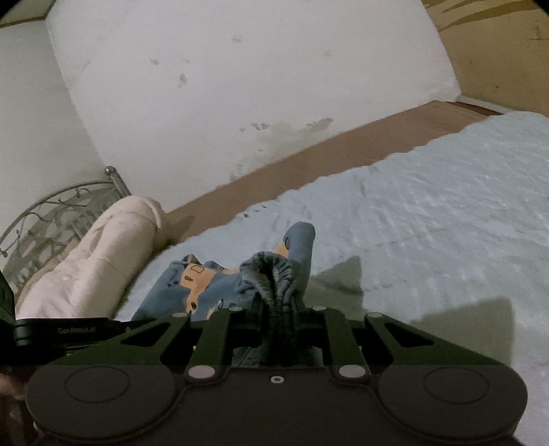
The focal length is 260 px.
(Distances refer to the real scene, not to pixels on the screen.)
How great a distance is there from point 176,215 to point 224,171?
16.00 inches

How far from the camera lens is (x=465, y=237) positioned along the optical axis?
0.811 ft

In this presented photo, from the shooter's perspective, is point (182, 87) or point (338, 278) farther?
point (182, 87)

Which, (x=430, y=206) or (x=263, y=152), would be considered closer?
(x=430, y=206)

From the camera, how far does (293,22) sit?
3.090 feet

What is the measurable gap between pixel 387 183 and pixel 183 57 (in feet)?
4.582

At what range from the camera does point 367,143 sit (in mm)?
899

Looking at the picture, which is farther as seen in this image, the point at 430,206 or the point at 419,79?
the point at 419,79

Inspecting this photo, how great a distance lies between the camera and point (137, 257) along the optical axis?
0.847 m

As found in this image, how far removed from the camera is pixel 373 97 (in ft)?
3.512

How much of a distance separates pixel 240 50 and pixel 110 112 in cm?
109.0

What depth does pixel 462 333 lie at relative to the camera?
0.535 feet

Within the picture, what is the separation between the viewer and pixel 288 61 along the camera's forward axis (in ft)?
3.533

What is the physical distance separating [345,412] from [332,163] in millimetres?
922

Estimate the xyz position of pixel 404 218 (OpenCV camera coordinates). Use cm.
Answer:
(18.1, -2.5, 33.5)

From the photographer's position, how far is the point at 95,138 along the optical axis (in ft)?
5.180

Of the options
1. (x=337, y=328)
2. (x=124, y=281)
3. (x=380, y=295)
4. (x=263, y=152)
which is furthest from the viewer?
(x=263, y=152)

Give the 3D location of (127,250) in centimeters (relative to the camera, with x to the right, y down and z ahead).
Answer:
(-52.9, 5.3, 79.9)

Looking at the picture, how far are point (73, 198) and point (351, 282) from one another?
1.905m

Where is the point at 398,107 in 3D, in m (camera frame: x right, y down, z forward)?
(0.600, -0.632, 1.059)

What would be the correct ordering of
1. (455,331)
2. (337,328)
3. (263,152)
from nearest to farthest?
(337,328), (455,331), (263,152)

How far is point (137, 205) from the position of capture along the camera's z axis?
0.957 meters

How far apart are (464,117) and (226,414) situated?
1021mm
